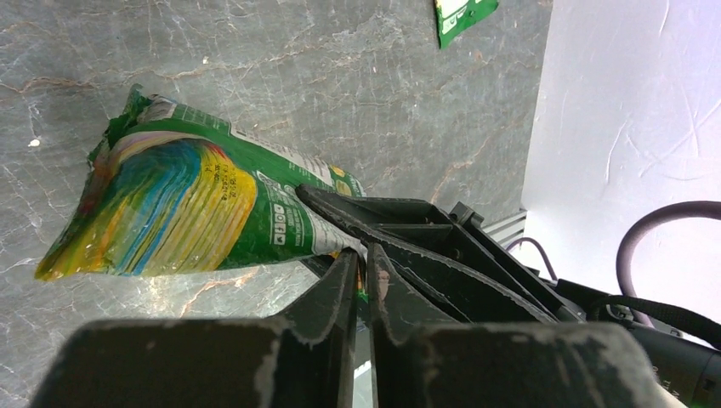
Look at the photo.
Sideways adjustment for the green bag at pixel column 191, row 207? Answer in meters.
left: 0.054
